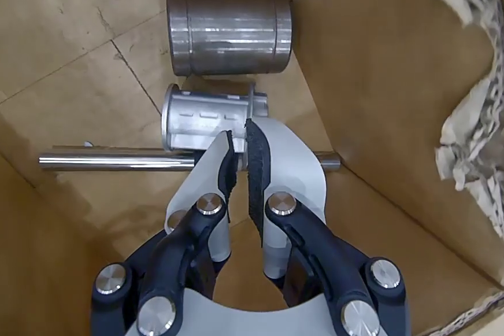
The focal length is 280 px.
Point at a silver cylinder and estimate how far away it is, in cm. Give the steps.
Position in the image: (222, 32)
Edges: (168, 32), (291, 27)
Span in the image = √((291 - 168)² + (32 - 27)²) = 123 px
Real span ≈ 6.8 cm
Distance = focal length · real span / span in the image = 280 · 6.8 / 123 = 15.5 cm
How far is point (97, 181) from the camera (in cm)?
20.3
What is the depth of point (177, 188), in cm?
22.1
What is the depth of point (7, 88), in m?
0.170
